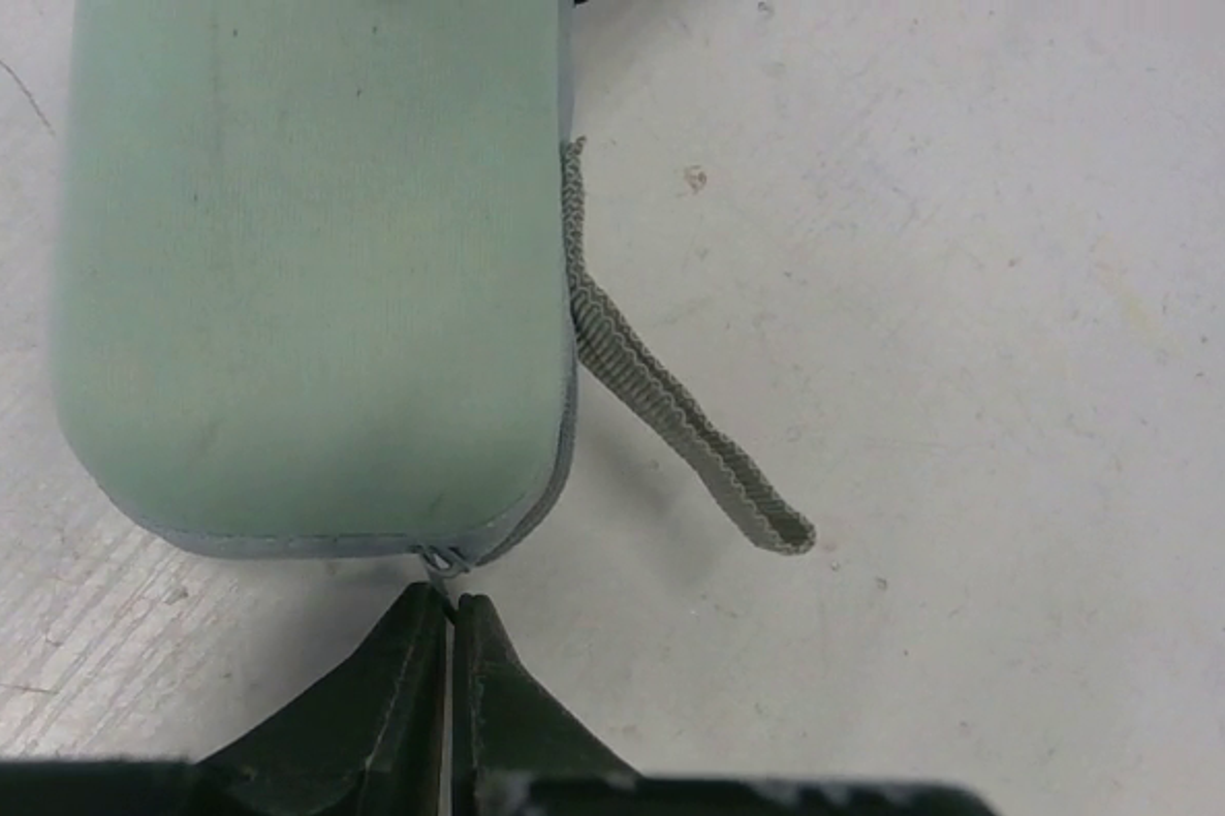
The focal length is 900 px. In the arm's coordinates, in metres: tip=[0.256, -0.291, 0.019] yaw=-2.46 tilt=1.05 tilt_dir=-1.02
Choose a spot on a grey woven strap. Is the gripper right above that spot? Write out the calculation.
Grey woven strap: at (616, 356)
Where the gripper would land: (439, 610)
Error right in the image: about 0.024 m
Error up in the image: about 0.041 m
Image right, in the arm's axes = (cos(yaw), sin(yaw)) = (cos(-2.46), sin(-2.46)) = (-0.777, -0.630)
Image up, in the arm's axes = (-sin(yaw), cos(yaw)) = (0.630, -0.777)
Move = error right * image right + error up * image up = 0.024 * (-0.777, -0.630) + 0.041 * (0.630, -0.777) = (0.007, -0.047) m
Target = tip + move = (0.256, -0.291) + (0.007, -0.047) = (0.263, -0.338) m
Length of the move = sqrt(0.007^2 + (-0.047)^2) = 0.048 m
Lined up (within 0.02 m)? 0.048 >= 0.02, so no
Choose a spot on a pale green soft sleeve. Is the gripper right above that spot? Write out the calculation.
Pale green soft sleeve: at (312, 350)
Where the gripper would land: (439, 610)
Error right in the image: about -0.026 m
Error up in the image: about 0.027 m
Image right, in the arm's axes = (cos(yaw), sin(yaw)) = (cos(-2.46), sin(-2.46)) = (-0.777, -0.630)
Image up, in the arm's axes = (-sin(yaw), cos(yaw)) = (0.630, -0.777)
Move = error right * image right + error up * image up = -0.026 * (-0.777, -0.630) + 0.027 * (0.630, -0.777) = (0.037, -0.005) m
Target = tip + move = (0.256, -0.291) + (0.037, -0.005) = (0.293, -0.296) m
Length of the move = sqrt(0.037^2 + (-0.005)^2) = 0.037 m
Lined up (within 0.02 m)? 0.037 >= 0.02, so no
